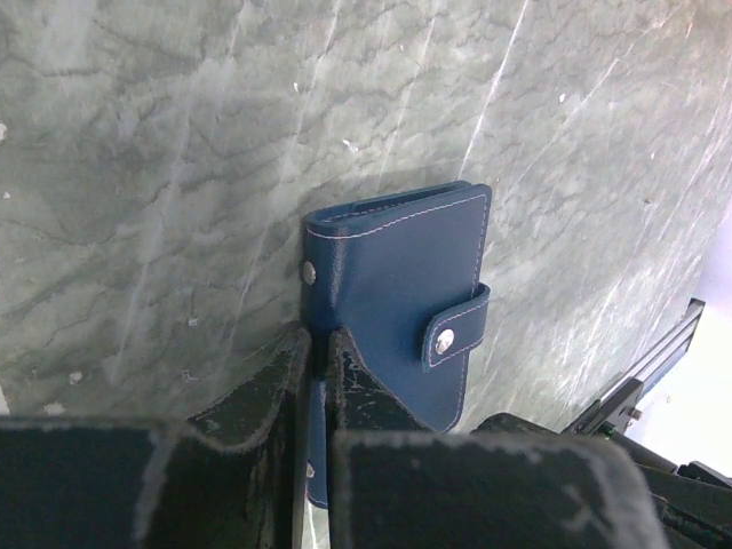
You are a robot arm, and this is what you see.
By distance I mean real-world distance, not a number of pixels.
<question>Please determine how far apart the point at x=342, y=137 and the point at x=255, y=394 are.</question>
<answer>7.6 centimetres</answer>
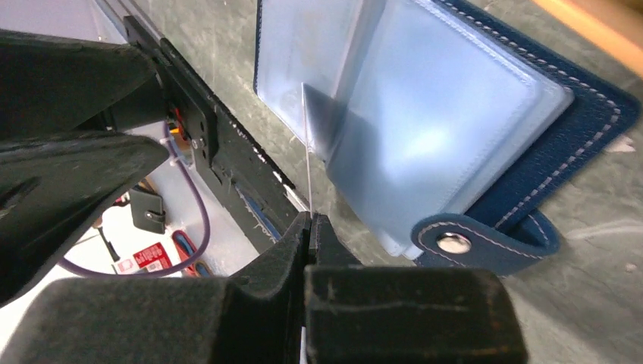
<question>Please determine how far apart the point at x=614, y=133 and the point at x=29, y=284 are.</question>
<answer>18.6 centimetres</answer>
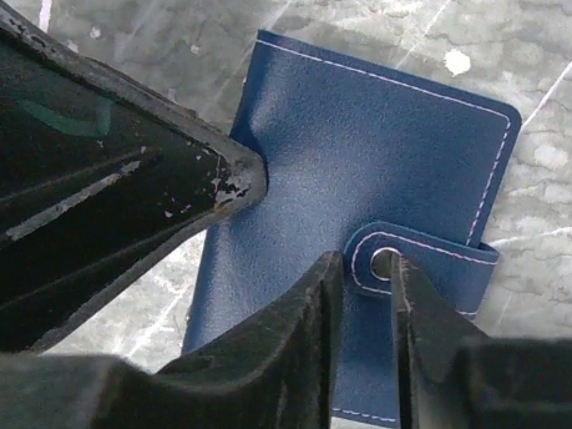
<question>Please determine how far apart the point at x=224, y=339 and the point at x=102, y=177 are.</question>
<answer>4.8 centimetres</answer>
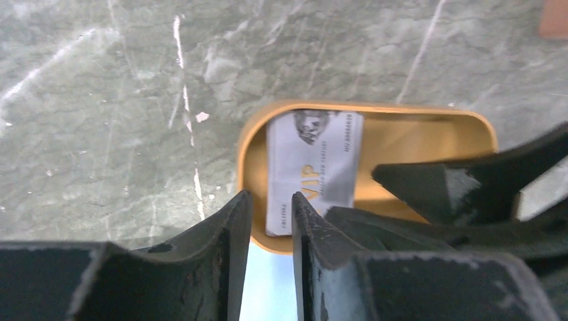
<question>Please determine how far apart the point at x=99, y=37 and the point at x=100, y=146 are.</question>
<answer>6.8 centimetres</answer>
